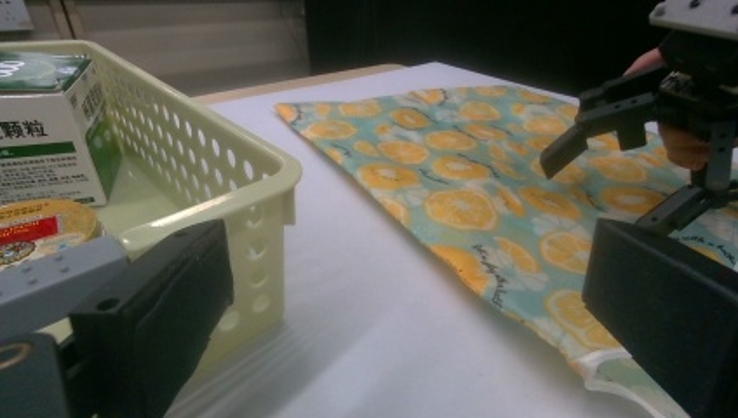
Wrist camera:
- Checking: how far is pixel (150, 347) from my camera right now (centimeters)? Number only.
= 6.0
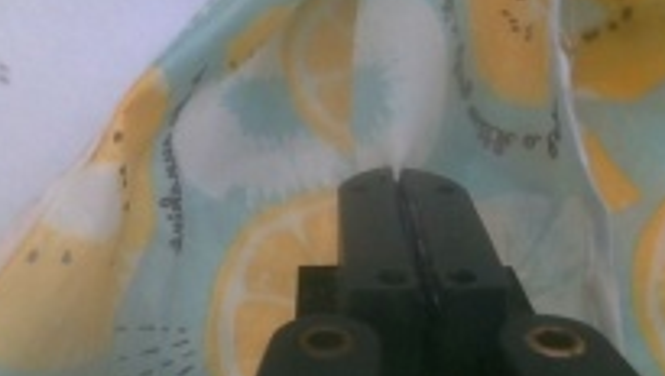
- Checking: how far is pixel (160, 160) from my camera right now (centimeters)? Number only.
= 11.8
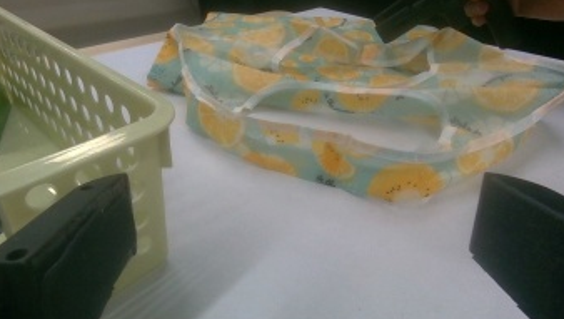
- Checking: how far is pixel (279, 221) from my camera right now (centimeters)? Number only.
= 20.9
